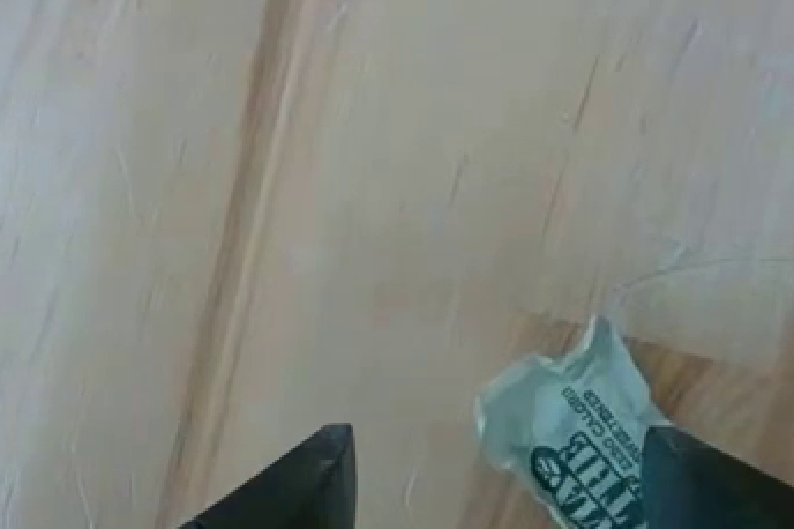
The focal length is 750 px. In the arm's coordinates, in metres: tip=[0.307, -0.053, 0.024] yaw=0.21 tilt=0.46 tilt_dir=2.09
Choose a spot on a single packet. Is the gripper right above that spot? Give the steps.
Single packet: pixel (596, 511)
Going straight down, the gripper lands at: (509, 448)
Offset right in the picture ≈ 0.014 m
Offset up in the picture ≈ -0.010 m
Picture right, in the arm's axes = (cos(yaw), sin(yaw)) = (cos(0.21), sin(0.21)) = (0.978, 0.208)
Picture up, in the arm's axes = (-sin(yaw), cos(yaw)) = (-0.208, 0.978)
Move = offset right × picture right + offset up × picture up = 0.014 × (0.978, 0.208) + (-0.010) × (-0.208, 0.978) = (0.016, -0.007) m
Goal = tip + move = (0.307, -0.053) + (0.016, -0.007) = (0.323, -0.060) m
Length of the move = √(0.016² + (-0.007)²) = 0.017 m
Lined up (within 0.02 m)? 0.017 < 0.02, so yes
